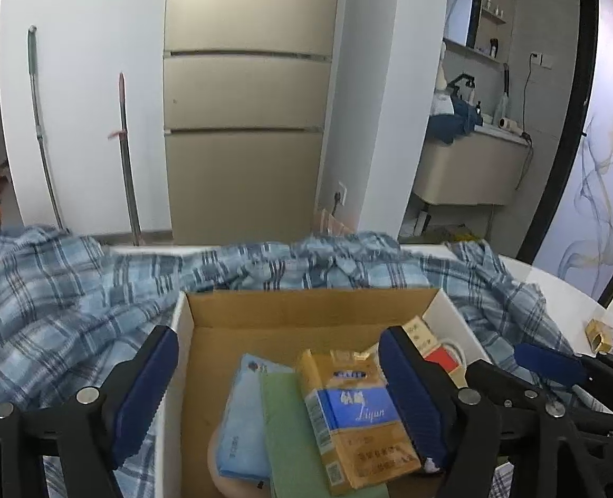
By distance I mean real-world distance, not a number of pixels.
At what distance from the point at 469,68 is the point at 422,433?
6.868 feet

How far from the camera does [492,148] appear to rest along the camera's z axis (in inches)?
53.05

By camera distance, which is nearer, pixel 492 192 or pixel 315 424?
pixel 315 424

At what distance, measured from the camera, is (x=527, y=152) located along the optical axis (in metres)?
1.438

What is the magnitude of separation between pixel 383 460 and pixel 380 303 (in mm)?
164

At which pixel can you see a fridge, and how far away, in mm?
[247, 99], 903 mm

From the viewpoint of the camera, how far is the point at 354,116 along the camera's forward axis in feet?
4.390

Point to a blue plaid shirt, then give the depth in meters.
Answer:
(32, 310), 0.209 meters

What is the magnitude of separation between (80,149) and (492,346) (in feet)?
5.409

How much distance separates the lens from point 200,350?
245mm

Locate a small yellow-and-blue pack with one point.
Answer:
(609, 338)

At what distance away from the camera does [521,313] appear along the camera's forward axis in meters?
0.280

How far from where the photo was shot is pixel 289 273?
1.064 feet

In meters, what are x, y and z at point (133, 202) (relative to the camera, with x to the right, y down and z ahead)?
(-0.677, -0.183, 1.135)

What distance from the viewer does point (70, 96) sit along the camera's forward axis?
1.049 metres

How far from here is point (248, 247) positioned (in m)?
0.359

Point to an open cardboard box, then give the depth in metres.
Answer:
(306, 313), 0.280 metres

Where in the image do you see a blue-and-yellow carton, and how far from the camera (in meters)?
[353, 419], 0.156 meters

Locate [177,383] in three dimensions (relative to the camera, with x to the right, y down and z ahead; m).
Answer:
(-0.087, 0.093, 0.196)

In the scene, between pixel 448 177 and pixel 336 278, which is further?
pixel 448 177

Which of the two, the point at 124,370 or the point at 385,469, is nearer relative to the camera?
the point at 124,370

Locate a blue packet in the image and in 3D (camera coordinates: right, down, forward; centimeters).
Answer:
(244, 419), at (-3.3, 9.5, 15.9)

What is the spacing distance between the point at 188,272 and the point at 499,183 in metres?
1.715
